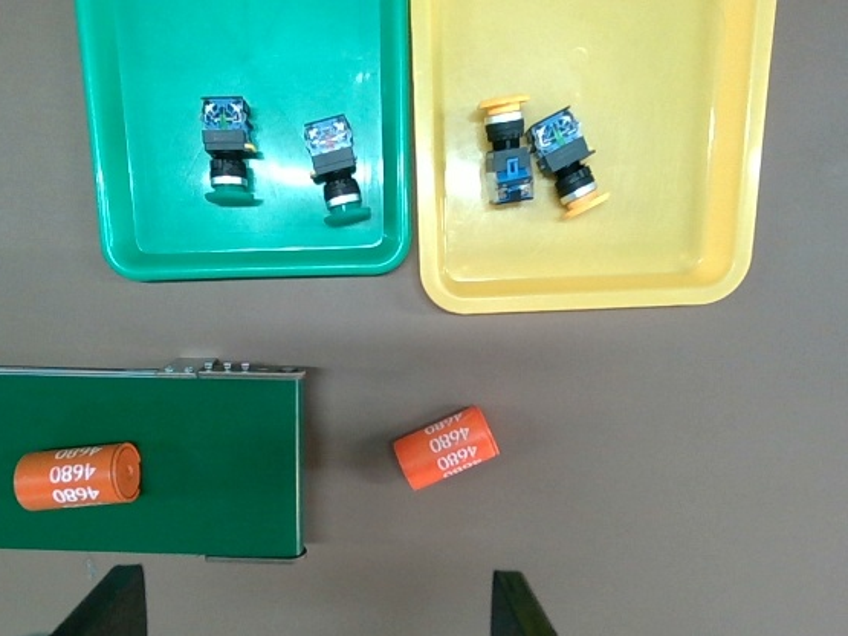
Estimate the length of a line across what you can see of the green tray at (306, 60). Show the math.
Actual size ≈ 25.1 cm
Opposite edges: (92, 140), (408, 136)
Size in pixels = √((408 - 92)² + (140 - 136)²) = 316 px
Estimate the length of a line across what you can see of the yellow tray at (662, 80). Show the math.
Actual size ≈ 26.8 cm
Opposite edges: (416, 156), (760, 156)
Size in pixels = 760 - 416 = 344 px
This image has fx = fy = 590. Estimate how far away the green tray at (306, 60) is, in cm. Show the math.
Depth = focal length · actual size / size in pixels = 590 · 25.1 / 316 = 46.9 cm
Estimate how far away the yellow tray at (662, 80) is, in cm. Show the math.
Depth = focal length · actual size / size in pixels = 590 · 26.8 / 344 = 46.0 cm
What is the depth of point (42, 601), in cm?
57.8
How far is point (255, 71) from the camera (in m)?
0.473
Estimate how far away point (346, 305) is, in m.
0.511
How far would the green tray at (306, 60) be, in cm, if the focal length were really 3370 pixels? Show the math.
Depth = focal length · actual size / size in pixels = 3370 · 25.1 / 316 = 267.7 cm
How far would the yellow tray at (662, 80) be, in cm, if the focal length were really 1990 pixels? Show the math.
Depth = focal length · actual size / size in pixels = 1990 · 26.8 / 344 = 155.0 cm
